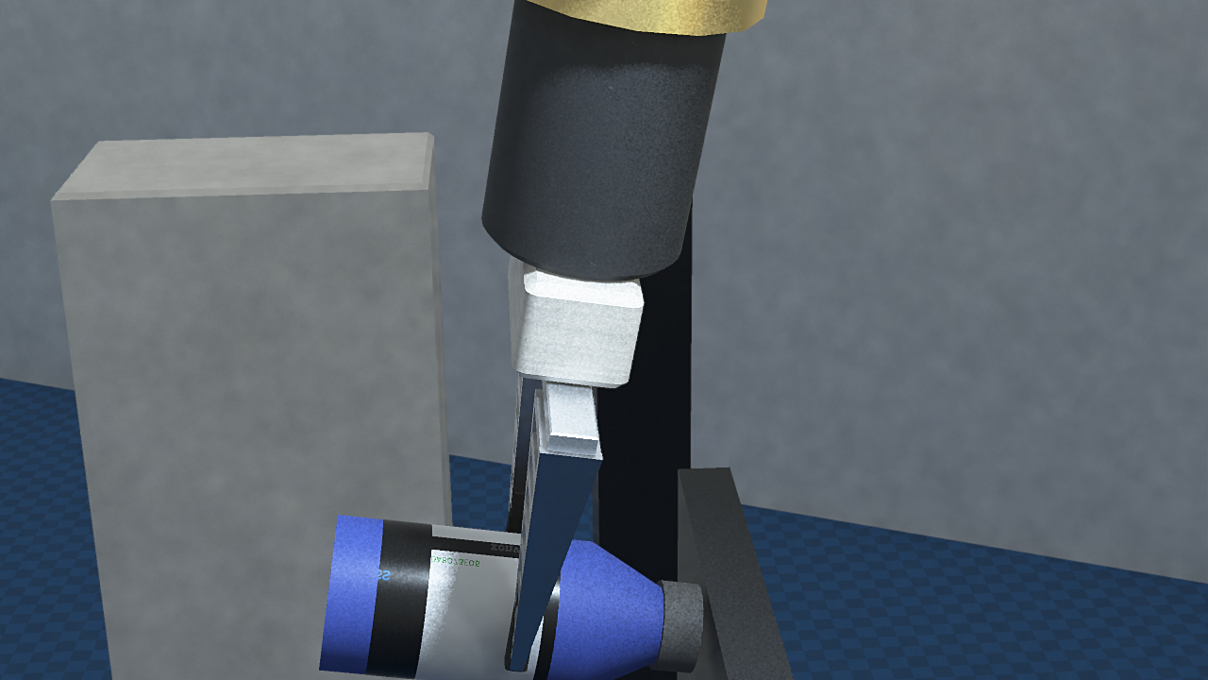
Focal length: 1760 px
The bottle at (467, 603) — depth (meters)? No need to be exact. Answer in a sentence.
The image puts the bottle at (467, 603) at a depth of 0.56 m.

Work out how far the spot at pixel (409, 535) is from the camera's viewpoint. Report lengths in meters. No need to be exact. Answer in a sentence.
Relative to the camera, the spot at pixel (409, 535) sits at a depth of 0.57 m.

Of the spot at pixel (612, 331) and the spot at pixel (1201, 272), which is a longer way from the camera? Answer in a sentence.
Of the spot at pixel (612, 331) and the spot at pixel (1201, 272), the more distant from the viewpoint is the spot at pixel (1201, 272).

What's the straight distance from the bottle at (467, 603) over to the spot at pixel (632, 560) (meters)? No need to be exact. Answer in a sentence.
Measured in 3D, the distance from the bottle at (467, 603) to the spot at pixel (632, 560) is 0.82 m.

